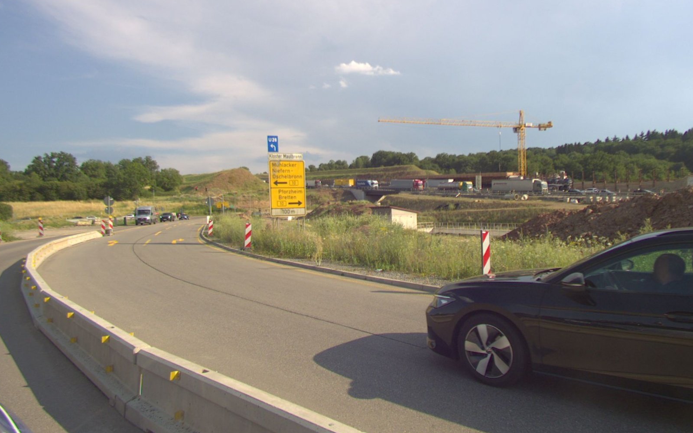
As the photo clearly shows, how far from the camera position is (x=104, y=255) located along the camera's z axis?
1913 cm

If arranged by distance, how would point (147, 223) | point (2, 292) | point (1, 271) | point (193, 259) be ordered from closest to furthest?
point (2, 292), point (1, 271), point (193, 259), point (147, 223)

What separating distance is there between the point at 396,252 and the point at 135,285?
7.12 metres

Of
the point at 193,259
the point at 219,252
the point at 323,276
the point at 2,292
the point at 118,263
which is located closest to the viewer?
the point at 2,292

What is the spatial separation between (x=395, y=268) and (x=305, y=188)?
12657mm

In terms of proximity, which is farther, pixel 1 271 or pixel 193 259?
pixel 193 259

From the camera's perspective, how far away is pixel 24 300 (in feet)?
25.4

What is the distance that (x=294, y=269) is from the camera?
13454 millimetres

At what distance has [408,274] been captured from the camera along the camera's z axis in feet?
37.9

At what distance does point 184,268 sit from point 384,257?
6419 millimetres

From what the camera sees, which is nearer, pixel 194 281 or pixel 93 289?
pixel 93 289

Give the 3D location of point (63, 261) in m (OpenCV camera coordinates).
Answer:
(-10.44, 1.61, 16.25)

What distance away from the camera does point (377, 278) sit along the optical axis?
35.1ft

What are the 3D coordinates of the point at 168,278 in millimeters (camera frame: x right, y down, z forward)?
(-4664, 1579, 11494)

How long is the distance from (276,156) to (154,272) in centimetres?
1169

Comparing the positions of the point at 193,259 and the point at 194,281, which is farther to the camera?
the point at 193,259

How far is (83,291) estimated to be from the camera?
936cm

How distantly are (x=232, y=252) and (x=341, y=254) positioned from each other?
691 cm

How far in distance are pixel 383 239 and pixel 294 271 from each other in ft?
13.2

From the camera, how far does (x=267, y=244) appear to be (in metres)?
19.7

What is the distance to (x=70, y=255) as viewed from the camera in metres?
19.1

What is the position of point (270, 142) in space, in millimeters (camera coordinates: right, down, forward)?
(-4110, -3912, 23478)

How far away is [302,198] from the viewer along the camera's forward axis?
23933 mm
